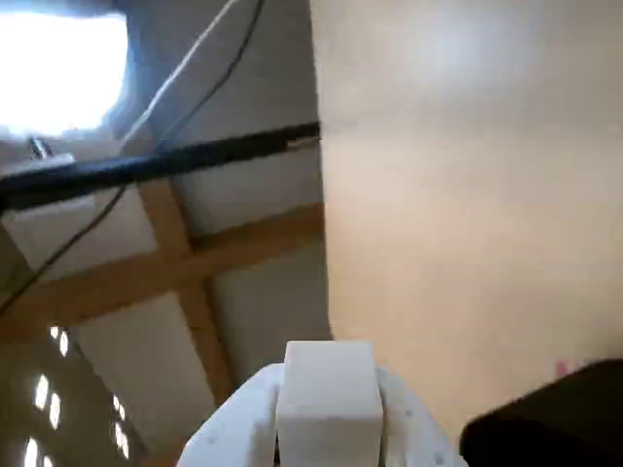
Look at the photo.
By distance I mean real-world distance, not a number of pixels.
As the crow flies, the spot at (514, 71) to the spot at (540, 125) is 1.3in.
In the real scene, the spot at (593, 311) and the spot at (555, 135) are separated by 4.0in, point to point.
The straight-line distance between the spot at (570, 203) and the spot at (507, 58) is 3.4in.
